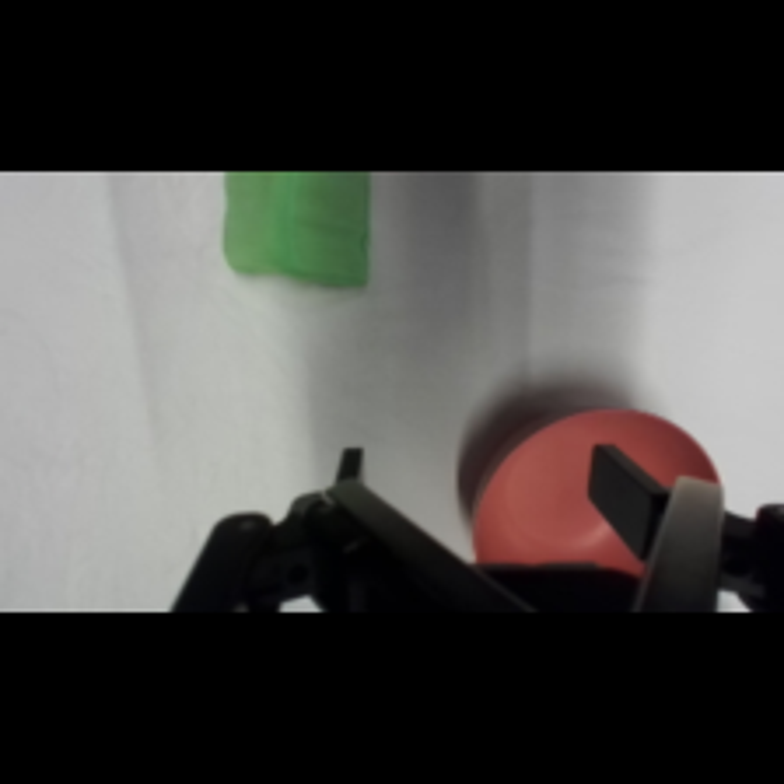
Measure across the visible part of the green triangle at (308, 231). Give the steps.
Physical span ≈ 9.8 cm
Endpoints: (225, 231), (369, 231)
Apparent span = 369 - 225 = 144 px
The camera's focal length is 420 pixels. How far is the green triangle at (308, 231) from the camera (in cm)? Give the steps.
Depth = focal length * physical span / apparent span = 420 * 9.8 / 144 = 28.6 cm
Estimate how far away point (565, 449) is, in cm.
33.5
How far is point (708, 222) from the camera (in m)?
0.31
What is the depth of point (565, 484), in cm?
34.4
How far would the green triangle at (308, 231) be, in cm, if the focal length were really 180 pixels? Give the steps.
Depth = focal length * physical span / apparent span = 180 * 9.8 / 144 = 12.3 cm
